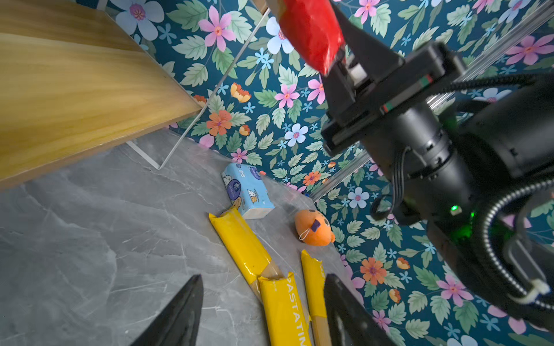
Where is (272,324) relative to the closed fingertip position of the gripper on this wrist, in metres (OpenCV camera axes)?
(0.012, 0.191, 0.241)

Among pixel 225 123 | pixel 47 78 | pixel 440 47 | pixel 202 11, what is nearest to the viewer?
pixel 440 47

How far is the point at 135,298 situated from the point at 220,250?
0.158 m

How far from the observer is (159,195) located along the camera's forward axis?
368 millimetres

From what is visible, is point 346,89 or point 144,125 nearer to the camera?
point 346,89

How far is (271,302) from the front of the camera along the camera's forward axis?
1.162 feet

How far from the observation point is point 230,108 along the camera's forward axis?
1.802 feet

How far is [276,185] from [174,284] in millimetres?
494

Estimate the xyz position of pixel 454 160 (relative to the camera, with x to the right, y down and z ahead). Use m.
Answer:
(0.151, -0.011, 0.153)

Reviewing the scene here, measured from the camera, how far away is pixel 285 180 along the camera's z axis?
2.761 feet

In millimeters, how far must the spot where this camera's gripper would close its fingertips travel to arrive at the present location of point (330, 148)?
122

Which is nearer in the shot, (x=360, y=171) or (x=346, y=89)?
(x=346, y=89)

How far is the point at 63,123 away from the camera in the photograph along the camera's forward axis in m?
0.158

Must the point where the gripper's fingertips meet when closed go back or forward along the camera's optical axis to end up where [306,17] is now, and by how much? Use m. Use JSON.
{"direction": "forward", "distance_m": 0.031}

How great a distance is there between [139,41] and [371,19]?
1.765 feet

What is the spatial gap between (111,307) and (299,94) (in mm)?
588

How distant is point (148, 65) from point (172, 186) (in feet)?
0.684

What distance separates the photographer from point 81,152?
156 millimetres

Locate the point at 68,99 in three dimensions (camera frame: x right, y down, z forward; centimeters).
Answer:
(-17.8, -6.5, 17.4)

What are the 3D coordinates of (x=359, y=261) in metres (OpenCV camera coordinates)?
(0.372, 0.320, 0.766)

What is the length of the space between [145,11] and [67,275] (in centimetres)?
42.8

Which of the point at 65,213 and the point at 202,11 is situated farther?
the point at 202,11

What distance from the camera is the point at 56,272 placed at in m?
0.218

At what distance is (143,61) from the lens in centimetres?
30.2

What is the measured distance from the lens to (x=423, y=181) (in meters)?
0.161

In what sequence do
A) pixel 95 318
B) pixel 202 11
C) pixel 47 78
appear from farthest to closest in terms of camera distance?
pixel 202 11 > pixel 95 318 > pixel 47 78

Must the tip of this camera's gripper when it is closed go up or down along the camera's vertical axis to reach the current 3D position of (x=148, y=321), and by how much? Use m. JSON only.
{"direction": "down", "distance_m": 0.125}
